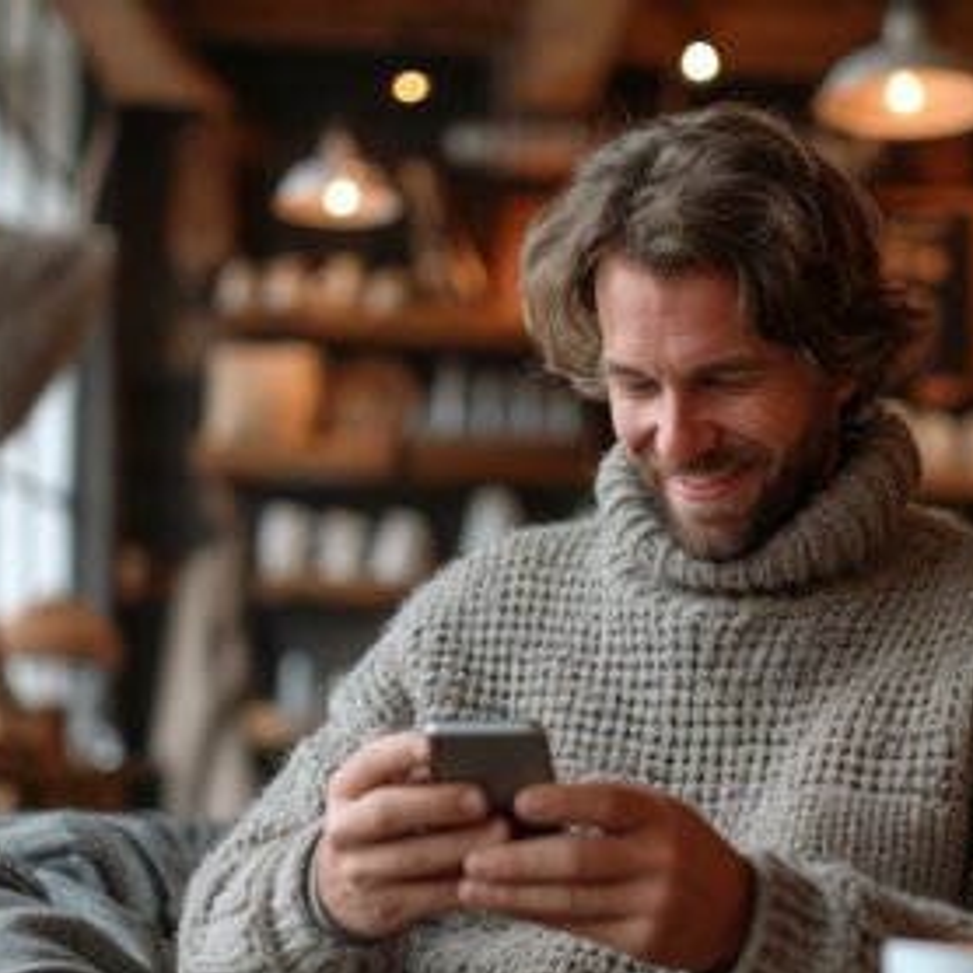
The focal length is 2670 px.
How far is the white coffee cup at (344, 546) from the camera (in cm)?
695.7
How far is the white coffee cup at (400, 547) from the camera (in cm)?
694.9
